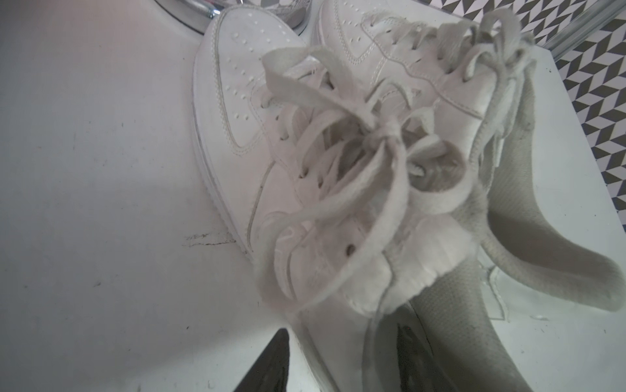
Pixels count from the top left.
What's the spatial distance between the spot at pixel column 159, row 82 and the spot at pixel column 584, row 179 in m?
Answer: About 0.609 m, straight-line.
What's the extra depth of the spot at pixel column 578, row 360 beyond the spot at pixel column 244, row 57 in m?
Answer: 0.089 m, approximately.
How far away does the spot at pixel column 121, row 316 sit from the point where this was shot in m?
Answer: That's 0.124 m.
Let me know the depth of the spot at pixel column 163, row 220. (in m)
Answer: The spot at pixel column 163, row 220 sits about 0.143 m away.
